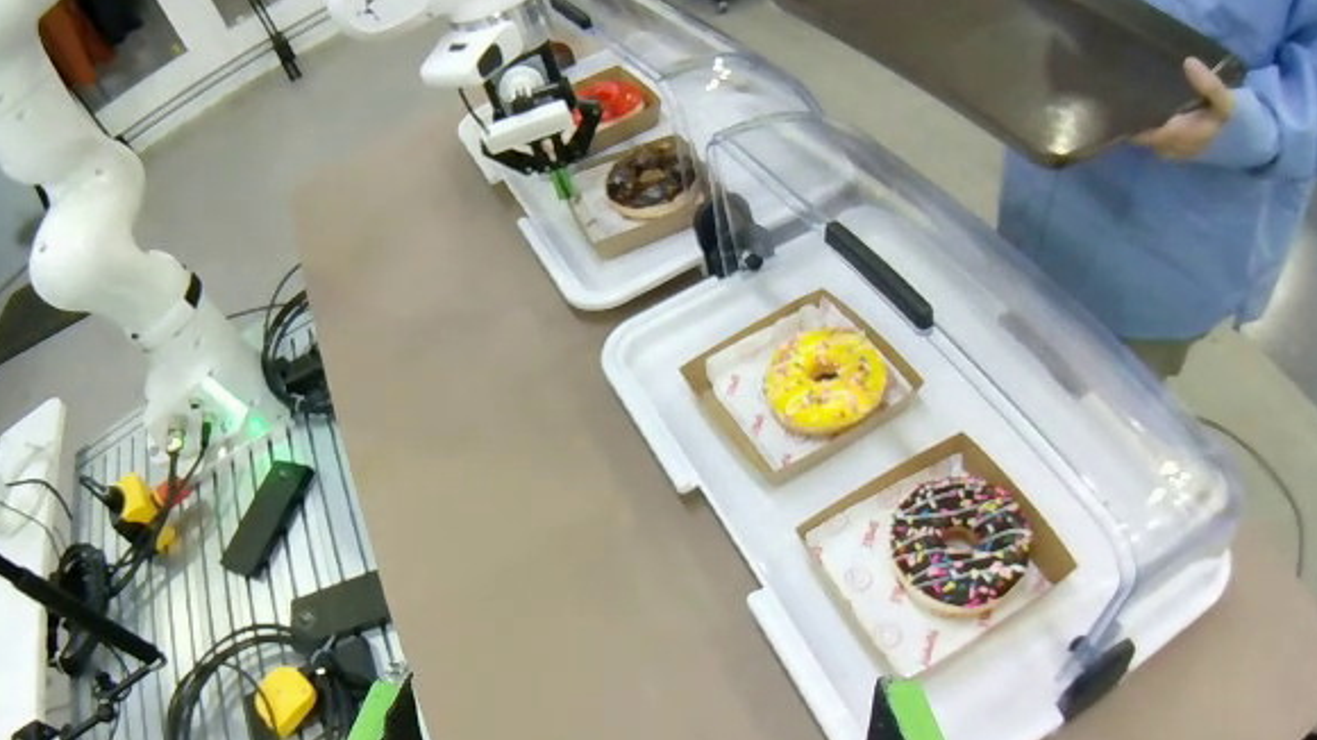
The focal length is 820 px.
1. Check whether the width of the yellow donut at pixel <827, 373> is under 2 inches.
No
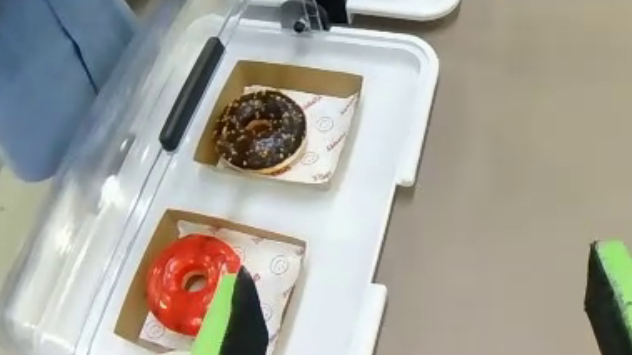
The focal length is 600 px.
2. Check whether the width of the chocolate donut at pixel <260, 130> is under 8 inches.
Yes
